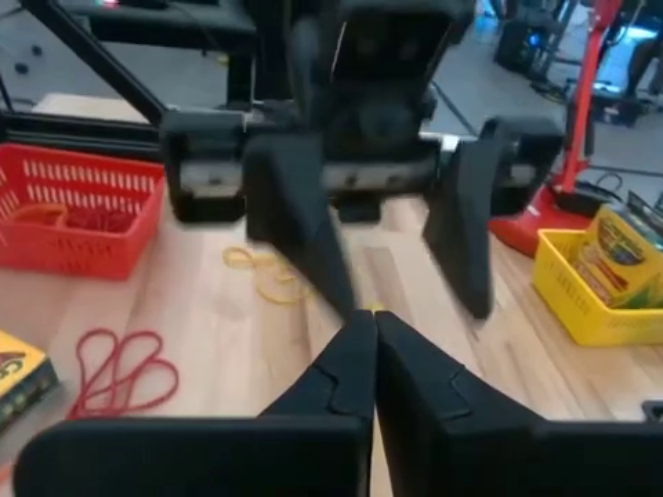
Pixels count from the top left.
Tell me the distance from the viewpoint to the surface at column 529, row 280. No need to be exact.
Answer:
46 cm
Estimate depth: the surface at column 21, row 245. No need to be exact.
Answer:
34 cm
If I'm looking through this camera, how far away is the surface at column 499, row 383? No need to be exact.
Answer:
35 cm
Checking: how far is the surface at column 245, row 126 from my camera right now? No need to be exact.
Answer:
18 cm
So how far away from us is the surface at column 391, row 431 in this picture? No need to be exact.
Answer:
9 cm
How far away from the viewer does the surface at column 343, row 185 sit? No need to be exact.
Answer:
21 cm
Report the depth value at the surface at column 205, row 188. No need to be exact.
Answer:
19 cm
